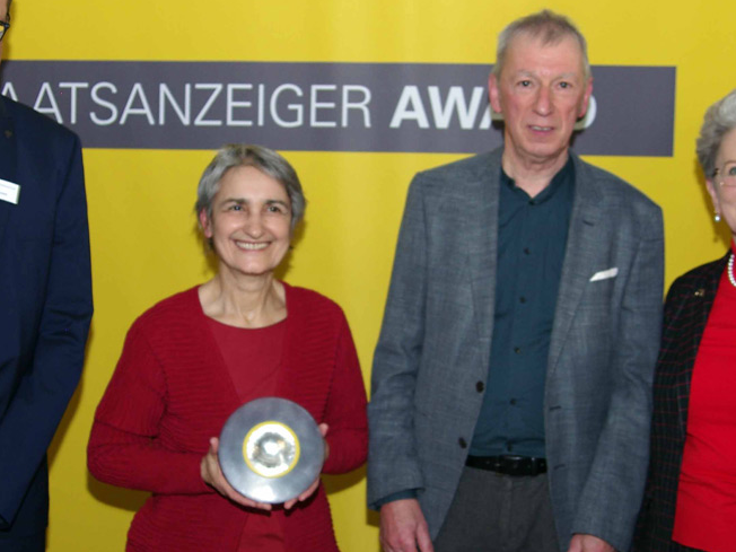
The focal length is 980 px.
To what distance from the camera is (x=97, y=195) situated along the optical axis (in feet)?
10.5

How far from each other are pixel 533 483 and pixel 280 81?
158 cm

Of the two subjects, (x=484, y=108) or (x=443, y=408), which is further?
(x=484, y=108)

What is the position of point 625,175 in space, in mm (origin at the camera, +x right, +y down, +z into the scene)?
(822, -320, 3153)

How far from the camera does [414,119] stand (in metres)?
3.17

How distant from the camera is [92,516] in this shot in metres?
3.22

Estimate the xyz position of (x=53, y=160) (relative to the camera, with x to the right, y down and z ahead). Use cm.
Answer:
(-71, -26, 221)

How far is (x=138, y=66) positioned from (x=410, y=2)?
91 centimetres

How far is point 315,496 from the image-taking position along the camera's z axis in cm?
223

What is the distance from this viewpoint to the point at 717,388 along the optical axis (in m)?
2.14

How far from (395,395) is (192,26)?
4.99ft

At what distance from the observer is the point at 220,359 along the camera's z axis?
2.14 m

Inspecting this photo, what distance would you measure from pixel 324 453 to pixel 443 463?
13.5 inches

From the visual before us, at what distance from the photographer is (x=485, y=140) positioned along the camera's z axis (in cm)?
318

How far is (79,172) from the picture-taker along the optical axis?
228cm

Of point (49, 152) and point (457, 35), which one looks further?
point (457, 35)

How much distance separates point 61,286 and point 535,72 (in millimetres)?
1190

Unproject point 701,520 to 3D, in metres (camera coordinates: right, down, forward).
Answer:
(0.71, 0.52, 2.11)

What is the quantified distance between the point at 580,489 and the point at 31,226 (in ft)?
4.47

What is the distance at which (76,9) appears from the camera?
3179 mm

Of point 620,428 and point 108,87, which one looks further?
point 108,87
